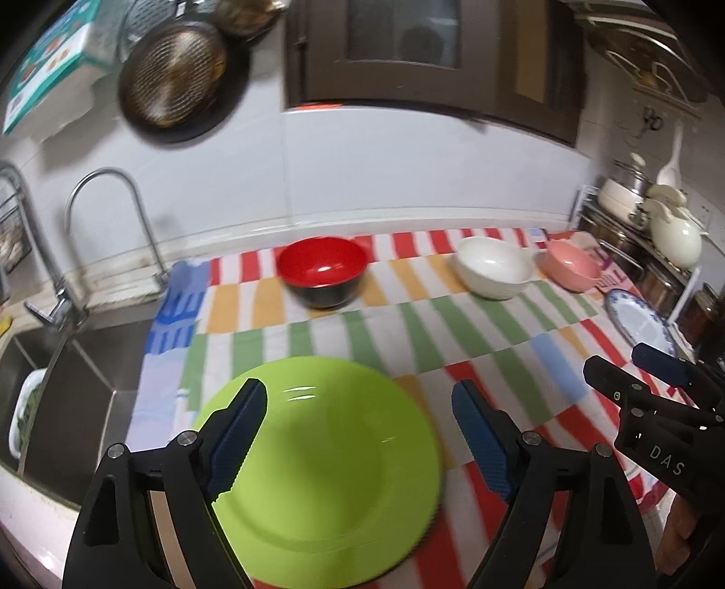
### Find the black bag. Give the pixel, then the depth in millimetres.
I don't see any black bag in this image.

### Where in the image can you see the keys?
I can't spot any keys.

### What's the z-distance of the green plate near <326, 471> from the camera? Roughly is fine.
About 200 mm.

